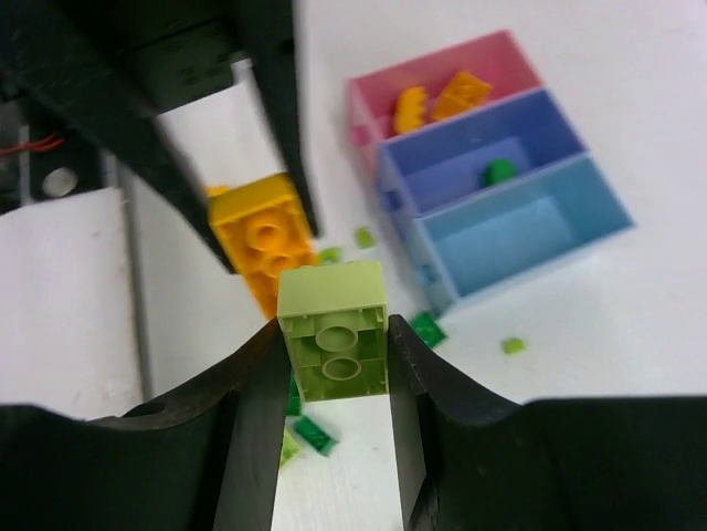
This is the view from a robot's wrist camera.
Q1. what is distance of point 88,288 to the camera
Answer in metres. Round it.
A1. approximately 0.40 meters

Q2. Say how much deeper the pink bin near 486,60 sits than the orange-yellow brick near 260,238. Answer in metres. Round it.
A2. approximately 0.27 meters

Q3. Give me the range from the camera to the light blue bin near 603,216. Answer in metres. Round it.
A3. approximately 0.38 meters

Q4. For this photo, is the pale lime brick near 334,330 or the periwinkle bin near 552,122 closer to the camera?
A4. the pale lime brick

